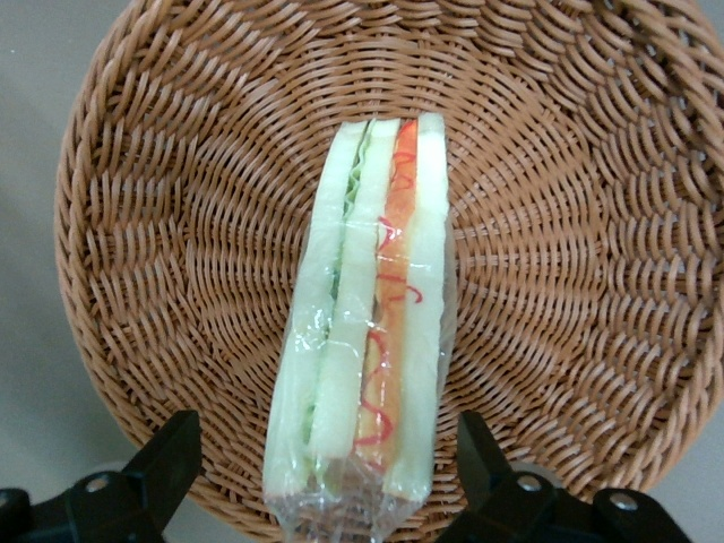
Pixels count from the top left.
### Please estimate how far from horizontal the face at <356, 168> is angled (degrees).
45

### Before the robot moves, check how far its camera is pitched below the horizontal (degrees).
76

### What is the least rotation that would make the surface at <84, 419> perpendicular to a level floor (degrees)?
90

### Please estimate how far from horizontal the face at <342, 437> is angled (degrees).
35

